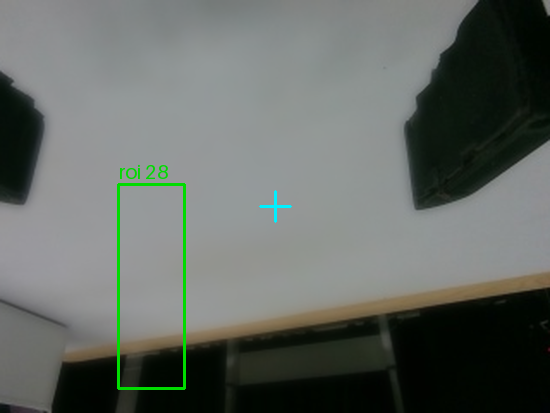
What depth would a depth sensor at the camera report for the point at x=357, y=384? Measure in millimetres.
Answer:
1576
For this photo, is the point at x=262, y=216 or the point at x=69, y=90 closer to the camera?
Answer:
point at x=69, y=90
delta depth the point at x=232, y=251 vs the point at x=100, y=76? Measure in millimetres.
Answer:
136
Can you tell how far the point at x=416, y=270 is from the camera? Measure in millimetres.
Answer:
345
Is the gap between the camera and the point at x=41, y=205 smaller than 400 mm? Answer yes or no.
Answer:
yes
